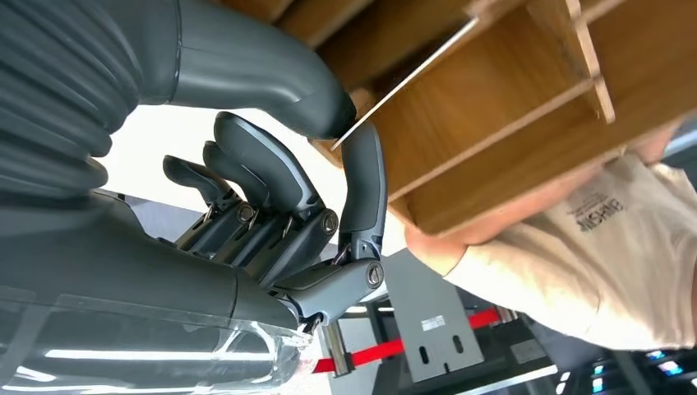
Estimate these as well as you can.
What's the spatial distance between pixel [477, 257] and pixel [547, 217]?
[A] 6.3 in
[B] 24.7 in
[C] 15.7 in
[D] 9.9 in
A

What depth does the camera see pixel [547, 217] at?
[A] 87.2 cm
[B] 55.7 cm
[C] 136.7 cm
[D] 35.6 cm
B

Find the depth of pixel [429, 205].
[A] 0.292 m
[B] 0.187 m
B

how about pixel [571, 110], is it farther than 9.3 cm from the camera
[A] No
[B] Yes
B

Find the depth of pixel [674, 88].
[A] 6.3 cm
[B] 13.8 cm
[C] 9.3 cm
B

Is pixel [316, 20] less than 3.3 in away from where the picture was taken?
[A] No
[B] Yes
A

